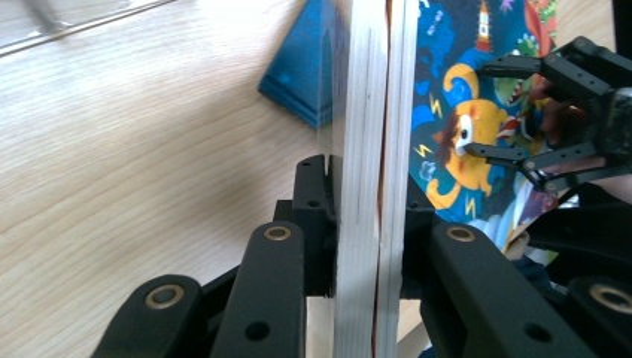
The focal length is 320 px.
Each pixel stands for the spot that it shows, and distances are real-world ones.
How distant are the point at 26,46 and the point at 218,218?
0.135m

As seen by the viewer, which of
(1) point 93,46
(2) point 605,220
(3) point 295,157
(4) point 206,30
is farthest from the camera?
(2) point 605,220

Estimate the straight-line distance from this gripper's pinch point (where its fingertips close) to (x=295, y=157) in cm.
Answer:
13.1

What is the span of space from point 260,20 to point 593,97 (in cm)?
25.2

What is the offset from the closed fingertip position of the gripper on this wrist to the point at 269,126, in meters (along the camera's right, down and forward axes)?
(-0.043, -0.039, 0.115)

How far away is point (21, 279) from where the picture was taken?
17.3cm

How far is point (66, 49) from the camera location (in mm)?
171

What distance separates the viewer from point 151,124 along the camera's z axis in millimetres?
193

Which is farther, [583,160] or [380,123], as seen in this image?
[583,160]

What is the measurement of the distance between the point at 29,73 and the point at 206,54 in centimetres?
9.0

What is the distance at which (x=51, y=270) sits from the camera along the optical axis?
0.178 meters

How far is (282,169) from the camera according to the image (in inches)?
9.24

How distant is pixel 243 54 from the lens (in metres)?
0.213

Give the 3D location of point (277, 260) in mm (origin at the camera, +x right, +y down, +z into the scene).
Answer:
(-8, 17, 68)

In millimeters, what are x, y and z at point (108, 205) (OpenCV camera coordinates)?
(-121, 15, 187)

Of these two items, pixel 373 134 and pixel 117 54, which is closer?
pixel 373 134

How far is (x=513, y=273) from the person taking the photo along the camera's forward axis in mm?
63

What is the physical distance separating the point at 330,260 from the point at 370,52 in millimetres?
51

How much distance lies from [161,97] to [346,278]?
0.171 metres

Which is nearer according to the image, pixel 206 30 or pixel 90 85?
pixel 90 85

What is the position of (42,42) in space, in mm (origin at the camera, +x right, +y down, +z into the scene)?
(-141, -71, 166)

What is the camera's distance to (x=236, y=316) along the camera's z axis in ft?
0.172

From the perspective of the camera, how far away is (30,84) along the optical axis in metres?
0.166

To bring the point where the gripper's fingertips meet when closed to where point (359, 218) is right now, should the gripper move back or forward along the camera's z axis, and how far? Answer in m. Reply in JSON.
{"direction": "back", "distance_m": 0.038}

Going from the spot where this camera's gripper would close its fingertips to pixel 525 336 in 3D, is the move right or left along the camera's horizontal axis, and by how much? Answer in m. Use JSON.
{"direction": "right", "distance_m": 0.022}

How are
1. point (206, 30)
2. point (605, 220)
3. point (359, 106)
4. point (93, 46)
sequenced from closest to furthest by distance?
point (359, 106) < point (93, 46) < point (206, 30) < point (605, 220)

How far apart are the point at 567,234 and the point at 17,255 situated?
0.600m
